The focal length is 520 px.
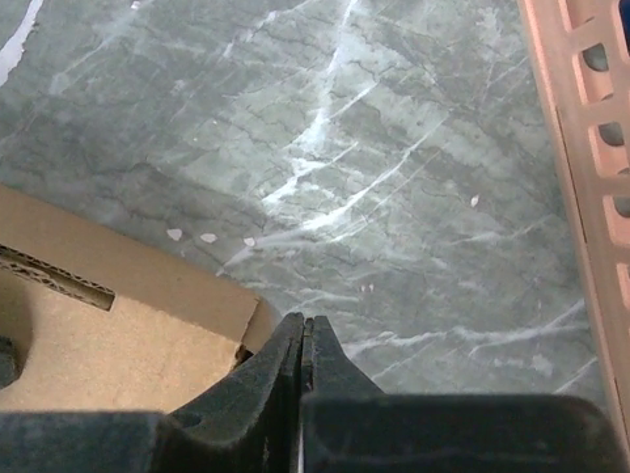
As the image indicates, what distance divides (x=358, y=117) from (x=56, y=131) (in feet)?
0.309

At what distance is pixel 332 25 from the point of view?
0.161 meters

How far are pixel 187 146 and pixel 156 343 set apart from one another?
7.1 cm

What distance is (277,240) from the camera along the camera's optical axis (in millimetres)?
168

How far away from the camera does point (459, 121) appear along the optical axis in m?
0.165

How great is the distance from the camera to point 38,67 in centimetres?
16.1

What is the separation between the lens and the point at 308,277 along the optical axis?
16.9 cm

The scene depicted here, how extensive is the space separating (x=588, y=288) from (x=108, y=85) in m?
0.167

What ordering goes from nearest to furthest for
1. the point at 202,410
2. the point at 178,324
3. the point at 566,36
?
1. the point at 202,410
2. the point at 178,324
3. the point at 566,36

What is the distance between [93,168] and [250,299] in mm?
66

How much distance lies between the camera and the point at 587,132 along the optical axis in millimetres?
147

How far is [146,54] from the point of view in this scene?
6.34 inches

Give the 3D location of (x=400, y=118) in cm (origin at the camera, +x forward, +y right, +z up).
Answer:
(16.4, 2.7, 3.7)

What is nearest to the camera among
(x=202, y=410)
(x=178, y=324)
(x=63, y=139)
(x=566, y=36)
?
(x=202, y=410)

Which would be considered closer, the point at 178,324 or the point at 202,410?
the point at 202,410

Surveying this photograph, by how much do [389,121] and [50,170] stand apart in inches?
4.26

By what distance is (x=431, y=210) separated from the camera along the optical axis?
16.8cm

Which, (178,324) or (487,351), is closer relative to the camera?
(178,324)

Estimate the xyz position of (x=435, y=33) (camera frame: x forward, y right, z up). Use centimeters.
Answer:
(16.2, 3.7, 6.3)

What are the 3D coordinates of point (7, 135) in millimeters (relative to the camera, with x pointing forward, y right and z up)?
(163, -96, 31)

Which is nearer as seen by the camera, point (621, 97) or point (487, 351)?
point (621, 97)

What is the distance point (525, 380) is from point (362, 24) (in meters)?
0.130

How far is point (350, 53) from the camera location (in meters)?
0.162
